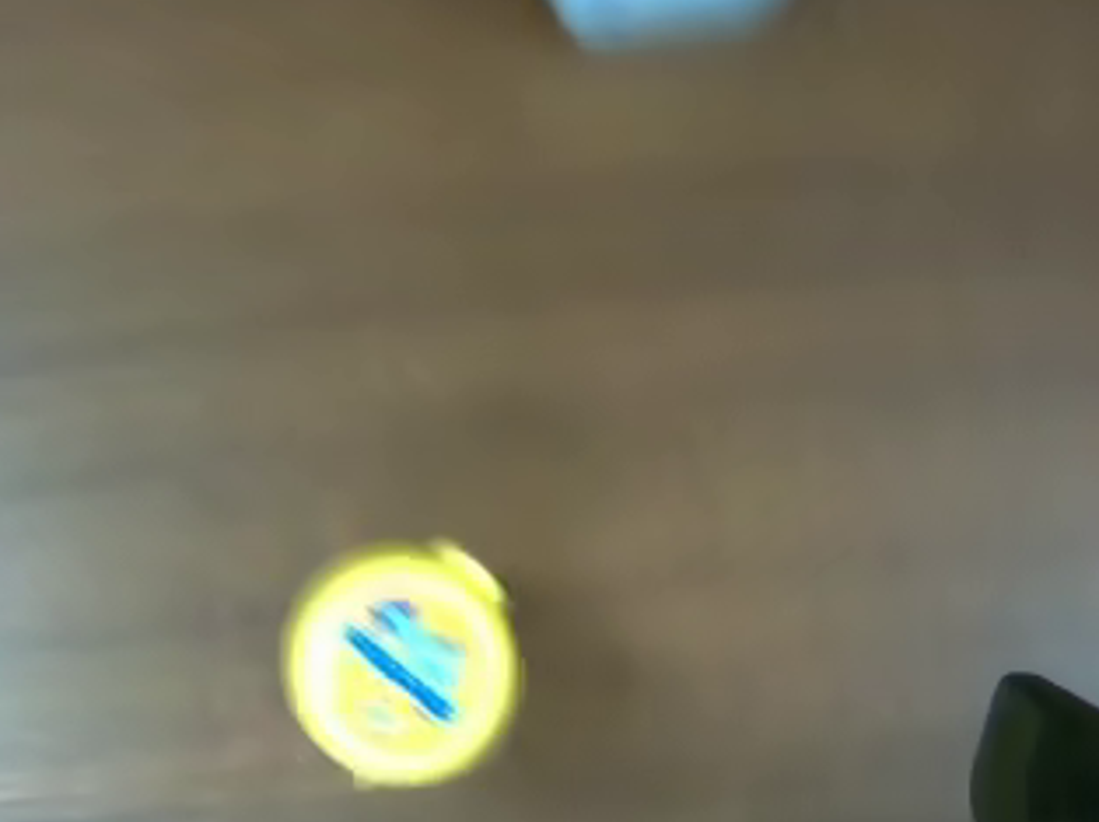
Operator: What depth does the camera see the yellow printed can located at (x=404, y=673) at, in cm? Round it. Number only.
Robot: 27
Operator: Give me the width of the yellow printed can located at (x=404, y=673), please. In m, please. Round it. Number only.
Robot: 0.06
